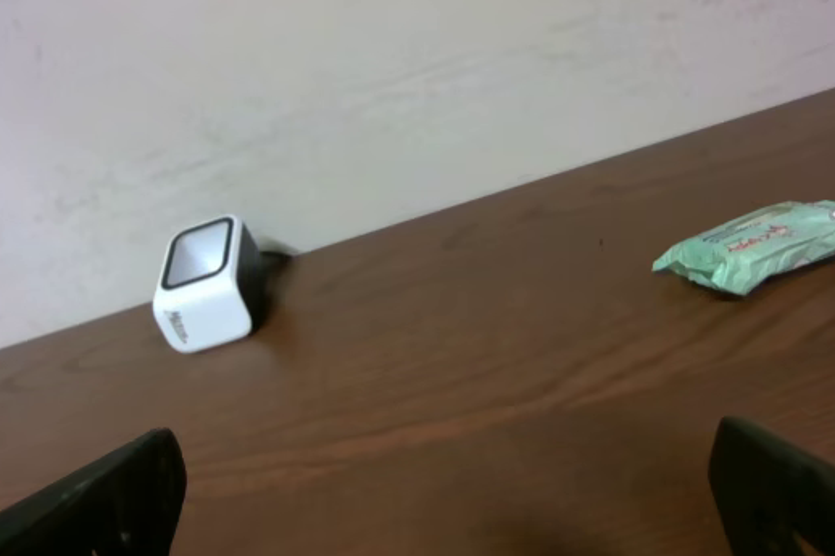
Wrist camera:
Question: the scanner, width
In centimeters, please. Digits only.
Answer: 11.5

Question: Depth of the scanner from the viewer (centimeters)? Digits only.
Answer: 46.6

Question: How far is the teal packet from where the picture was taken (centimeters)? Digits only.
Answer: 32.9

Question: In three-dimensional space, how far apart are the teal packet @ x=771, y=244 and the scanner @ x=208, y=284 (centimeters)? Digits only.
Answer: 43.8

